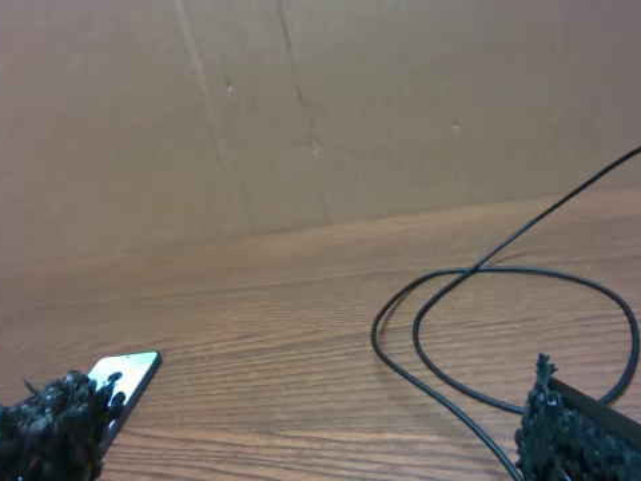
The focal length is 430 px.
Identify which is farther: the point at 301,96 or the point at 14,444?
the point at 301,96

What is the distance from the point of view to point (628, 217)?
0.480 meters

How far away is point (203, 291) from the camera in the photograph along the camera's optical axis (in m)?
0.558

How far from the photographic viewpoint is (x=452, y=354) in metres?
0.358

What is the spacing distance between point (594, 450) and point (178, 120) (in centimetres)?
66.3

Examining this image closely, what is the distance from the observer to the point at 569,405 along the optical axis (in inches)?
3.13

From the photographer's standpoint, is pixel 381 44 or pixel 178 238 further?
pixel 178 238

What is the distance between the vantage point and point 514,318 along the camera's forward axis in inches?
14.87

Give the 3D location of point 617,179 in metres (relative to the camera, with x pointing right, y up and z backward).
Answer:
(0.376, 0.077, -0.544)

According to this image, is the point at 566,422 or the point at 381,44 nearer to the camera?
the point at 566,422

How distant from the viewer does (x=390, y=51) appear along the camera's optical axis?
540mm

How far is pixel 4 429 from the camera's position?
0.066m

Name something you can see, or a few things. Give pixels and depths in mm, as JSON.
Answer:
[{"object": "table", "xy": [504, 334], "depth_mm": 362}]

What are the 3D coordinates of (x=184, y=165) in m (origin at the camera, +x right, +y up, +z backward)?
(-0.211, 0.118, -0.673)

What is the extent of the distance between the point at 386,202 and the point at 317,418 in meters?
0.366

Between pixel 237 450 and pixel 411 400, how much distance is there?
13.6 cm

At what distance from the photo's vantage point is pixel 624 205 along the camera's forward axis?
0.502 metres

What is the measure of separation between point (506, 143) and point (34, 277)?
31.24 inches
